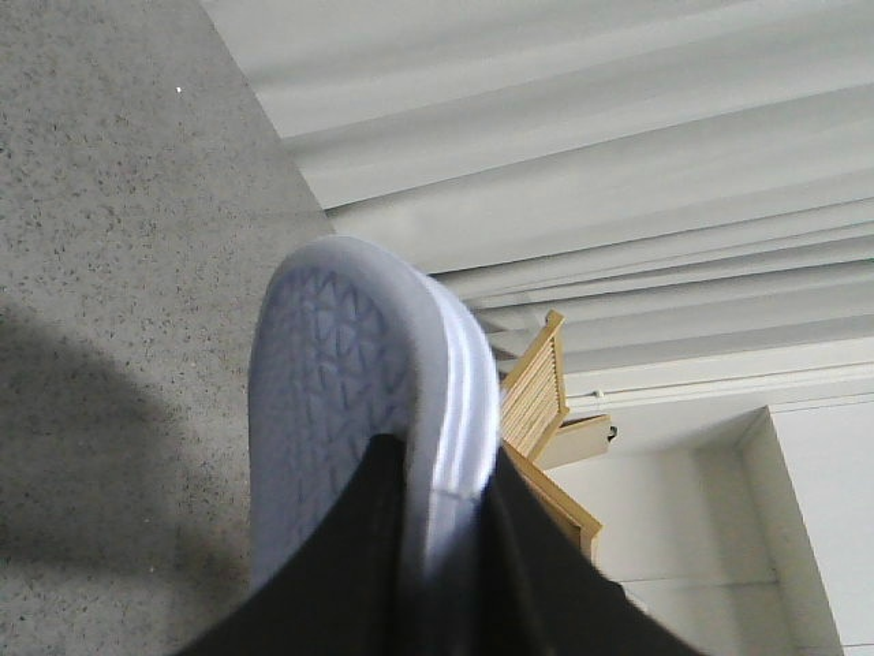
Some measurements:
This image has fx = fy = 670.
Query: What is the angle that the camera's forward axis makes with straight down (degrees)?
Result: 82
